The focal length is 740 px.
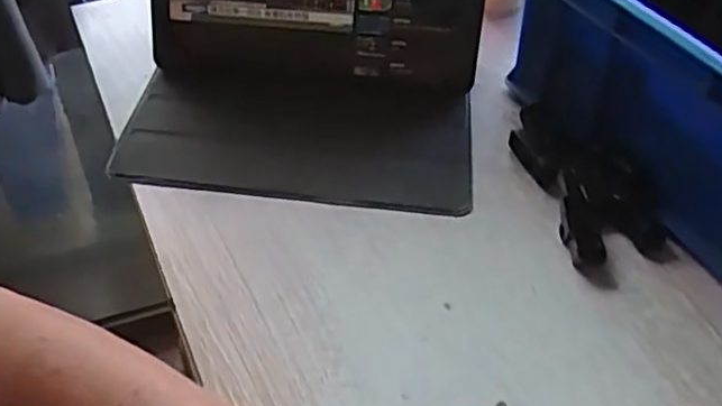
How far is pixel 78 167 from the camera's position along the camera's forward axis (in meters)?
1.119

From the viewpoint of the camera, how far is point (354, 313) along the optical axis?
432mm

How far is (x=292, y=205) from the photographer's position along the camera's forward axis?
19.34 inches

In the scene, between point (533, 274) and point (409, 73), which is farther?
point (409, 73)

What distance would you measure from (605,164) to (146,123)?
0.325 metres

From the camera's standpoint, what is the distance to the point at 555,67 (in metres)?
0.517

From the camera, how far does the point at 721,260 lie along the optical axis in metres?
0.454

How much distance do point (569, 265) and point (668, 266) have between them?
58mm

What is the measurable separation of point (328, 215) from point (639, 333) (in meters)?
0.195

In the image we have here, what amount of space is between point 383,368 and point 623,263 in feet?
0.554

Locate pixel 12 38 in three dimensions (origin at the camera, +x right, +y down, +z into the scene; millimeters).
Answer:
(-303, -142, 609)

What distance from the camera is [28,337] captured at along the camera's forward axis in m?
0.318

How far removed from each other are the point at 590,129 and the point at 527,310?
0.453 ft

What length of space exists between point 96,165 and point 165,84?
60.8 cm

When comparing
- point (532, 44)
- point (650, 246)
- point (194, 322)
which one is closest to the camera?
point (194, 322)

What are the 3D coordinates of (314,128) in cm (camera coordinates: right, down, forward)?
(-3.6, -5.9, 56.9)

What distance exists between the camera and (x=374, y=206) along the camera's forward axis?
19.54 inches

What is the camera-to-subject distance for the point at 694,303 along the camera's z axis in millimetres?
451

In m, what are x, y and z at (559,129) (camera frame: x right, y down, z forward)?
(0.137, -0.052, 0.521)

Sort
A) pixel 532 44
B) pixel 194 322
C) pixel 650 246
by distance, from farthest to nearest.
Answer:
pixel 532 44
pixel 650 246
pixel 194 322

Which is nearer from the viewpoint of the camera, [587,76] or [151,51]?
[587,76]

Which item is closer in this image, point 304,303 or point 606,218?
point 304,303

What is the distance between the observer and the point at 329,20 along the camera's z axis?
0.558 metres
